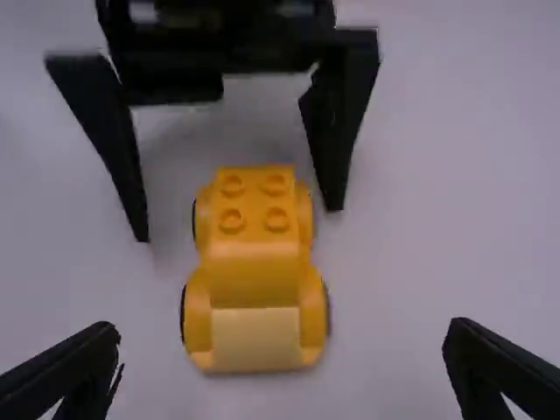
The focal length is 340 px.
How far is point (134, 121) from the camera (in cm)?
24.2
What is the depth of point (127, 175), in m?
0.142
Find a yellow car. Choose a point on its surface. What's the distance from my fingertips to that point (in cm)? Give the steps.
Where the fingertips would meet: pixel (283, 339), depth ≈ 9.5 cm
Yellow car: pixel (255, 301), depth ≈ 12.6 cm
Forward = object depth − fingertip depth = 12.6 − 9.5 = 3.1 cm
Right of the fingertips ≈ -1.0 cm
Down from the fingertips ≈ -0.3 cm
Straight-line distance = √(forward² + right² + down²) = √(3.1² + (-1.0)² + (-0.3)²) = 3.3 cm
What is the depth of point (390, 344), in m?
0.160
